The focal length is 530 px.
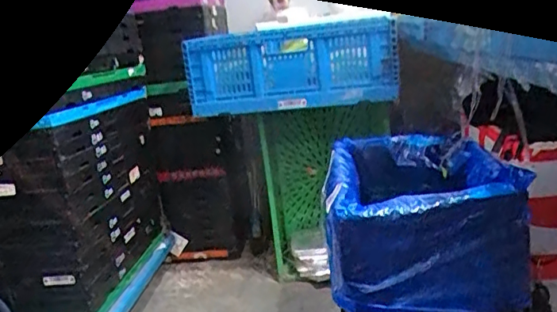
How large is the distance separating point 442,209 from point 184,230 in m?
1.686

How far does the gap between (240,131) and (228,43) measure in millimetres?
587

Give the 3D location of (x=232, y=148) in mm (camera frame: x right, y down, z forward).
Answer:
(-187, -30, 2148)

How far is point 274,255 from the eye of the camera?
2001mm

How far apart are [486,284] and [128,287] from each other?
129.3 cm

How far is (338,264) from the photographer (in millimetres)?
627

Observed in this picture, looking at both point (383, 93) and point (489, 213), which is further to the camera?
point (383, 93)

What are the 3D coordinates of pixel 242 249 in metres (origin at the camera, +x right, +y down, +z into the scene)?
(-0.143, 0.370, 2.114)

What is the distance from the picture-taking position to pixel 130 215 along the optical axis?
175.7 cm

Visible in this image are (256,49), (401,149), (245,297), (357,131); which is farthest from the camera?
(357,131)

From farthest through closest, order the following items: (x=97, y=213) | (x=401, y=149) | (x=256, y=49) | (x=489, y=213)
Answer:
(x=256, y=49)
(x=97, y=213)
(x=401, y=149)
(x=489, y=213)

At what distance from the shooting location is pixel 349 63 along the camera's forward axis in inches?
65.13

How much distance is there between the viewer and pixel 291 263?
6.217 ft

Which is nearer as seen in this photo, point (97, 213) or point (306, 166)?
point (97, 213)

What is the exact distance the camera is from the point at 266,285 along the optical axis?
187.7 centimetres

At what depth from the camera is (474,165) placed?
881 mm

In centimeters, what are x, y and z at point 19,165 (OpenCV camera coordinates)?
(-63.1, 2.4, 130.0)

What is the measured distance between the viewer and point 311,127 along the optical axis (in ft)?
6.757

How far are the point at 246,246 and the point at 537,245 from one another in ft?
4.079

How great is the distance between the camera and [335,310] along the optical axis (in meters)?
1.607

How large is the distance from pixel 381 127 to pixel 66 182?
103.4 centimetres

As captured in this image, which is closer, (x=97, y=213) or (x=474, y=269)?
(x=474, y=269)

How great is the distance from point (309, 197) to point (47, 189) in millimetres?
997
